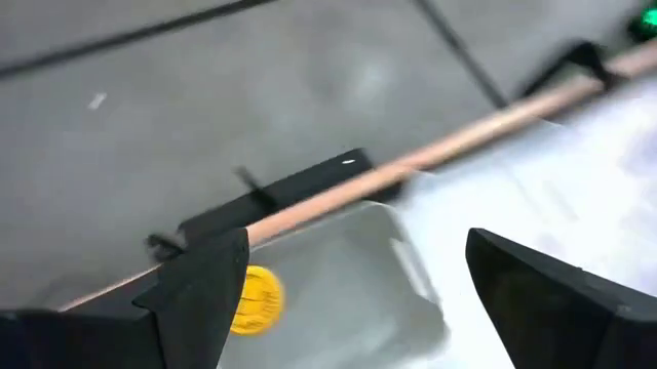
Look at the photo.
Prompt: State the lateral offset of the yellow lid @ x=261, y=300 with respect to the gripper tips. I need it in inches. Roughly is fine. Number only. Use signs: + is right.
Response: -3

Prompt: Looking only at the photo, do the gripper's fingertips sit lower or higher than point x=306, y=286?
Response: higher

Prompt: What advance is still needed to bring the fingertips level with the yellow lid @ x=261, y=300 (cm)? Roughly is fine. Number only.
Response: 15

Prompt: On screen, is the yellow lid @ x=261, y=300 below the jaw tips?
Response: yes

